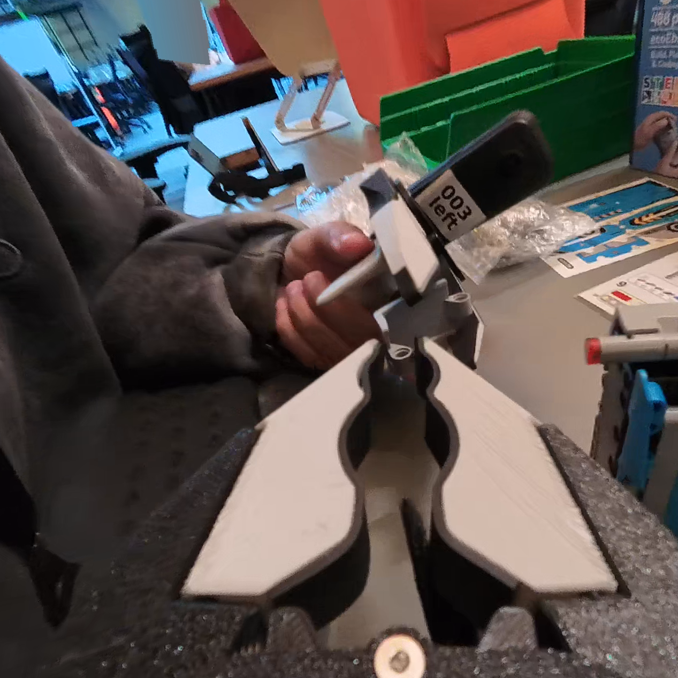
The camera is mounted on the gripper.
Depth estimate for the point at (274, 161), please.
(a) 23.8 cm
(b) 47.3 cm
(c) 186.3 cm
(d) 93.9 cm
d
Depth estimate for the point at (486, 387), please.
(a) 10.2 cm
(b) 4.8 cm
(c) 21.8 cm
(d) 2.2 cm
a
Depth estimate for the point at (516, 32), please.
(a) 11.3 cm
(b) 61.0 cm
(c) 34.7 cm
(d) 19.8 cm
b
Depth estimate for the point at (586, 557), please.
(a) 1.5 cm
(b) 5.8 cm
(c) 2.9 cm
b
